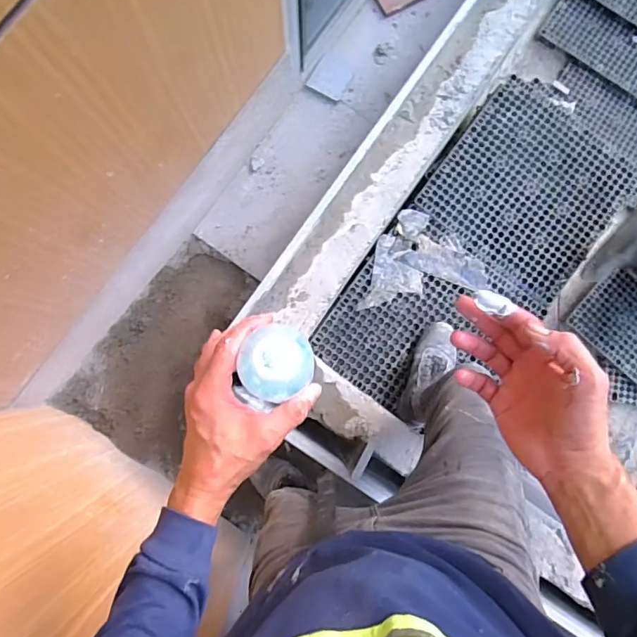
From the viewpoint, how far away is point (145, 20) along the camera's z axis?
0.708 m

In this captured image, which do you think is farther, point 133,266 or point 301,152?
point 301,152

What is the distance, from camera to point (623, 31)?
1.726 metres

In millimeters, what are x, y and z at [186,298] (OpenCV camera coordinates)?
(-405, -62, 1407)

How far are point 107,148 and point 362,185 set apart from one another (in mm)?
549

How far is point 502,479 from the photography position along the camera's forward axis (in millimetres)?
590

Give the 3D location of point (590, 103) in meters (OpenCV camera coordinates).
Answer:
(1.037, -0.820, 1.731)

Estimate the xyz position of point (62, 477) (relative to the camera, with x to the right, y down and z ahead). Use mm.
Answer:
(-540, 334, 969)

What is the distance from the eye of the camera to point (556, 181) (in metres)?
1.398

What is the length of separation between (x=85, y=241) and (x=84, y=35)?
42.0cm

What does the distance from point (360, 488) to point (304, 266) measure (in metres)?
0.511

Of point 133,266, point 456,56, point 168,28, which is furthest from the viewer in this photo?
point 133,266

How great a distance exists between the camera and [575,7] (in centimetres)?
174.0

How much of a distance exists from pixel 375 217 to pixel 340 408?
45.4 centimetres

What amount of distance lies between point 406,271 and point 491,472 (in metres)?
0.789

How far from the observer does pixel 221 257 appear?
141.8 centimetres

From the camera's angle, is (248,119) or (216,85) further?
(248,119)

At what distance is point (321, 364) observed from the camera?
103.5 centimetres

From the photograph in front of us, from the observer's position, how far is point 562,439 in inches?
14.18

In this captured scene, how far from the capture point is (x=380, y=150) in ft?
3.581

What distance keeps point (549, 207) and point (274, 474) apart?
1143mm

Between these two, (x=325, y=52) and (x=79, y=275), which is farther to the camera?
(x=325, y=52)

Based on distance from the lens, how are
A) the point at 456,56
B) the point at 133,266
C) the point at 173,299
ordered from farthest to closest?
the point at 173,299 > the point at 133,266 > the point at 456,56
